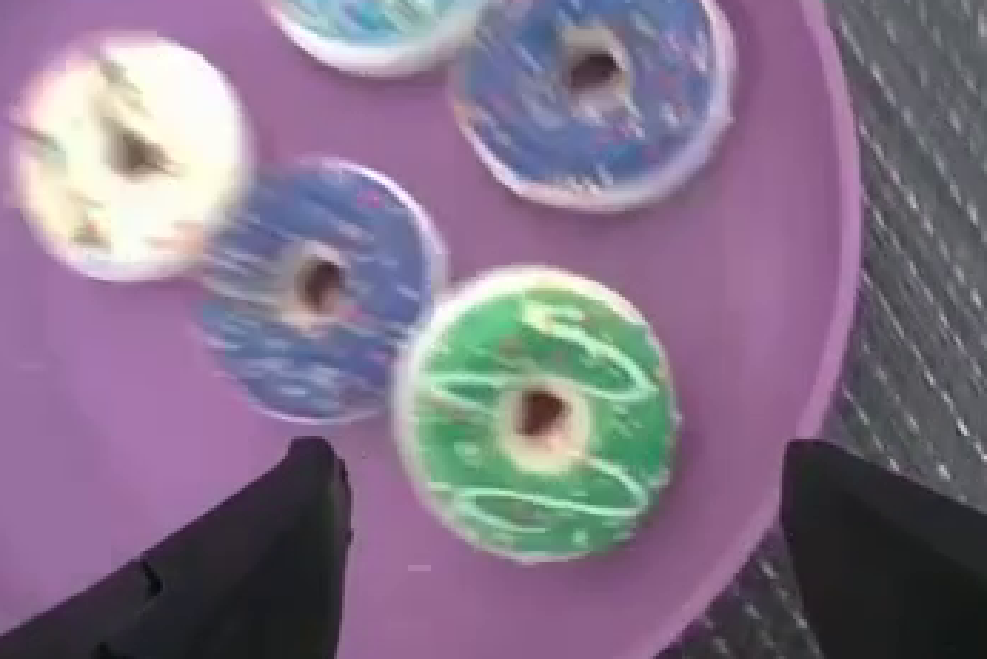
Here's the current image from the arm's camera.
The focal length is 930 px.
Prompt: If I tell a helper to swap the green donut at pixel (537, 412) with the blue donut at pixel (300, 340), in which direction would they carry the green donut at pixel (537, 412) across the image, right or left?
Response: left

Prompt: Which direction, left or right, must x grow across the image so that the blue donut at pixel (300, 340) gets a smaller x than the green donut at pixel (537, 412)?
Response: right

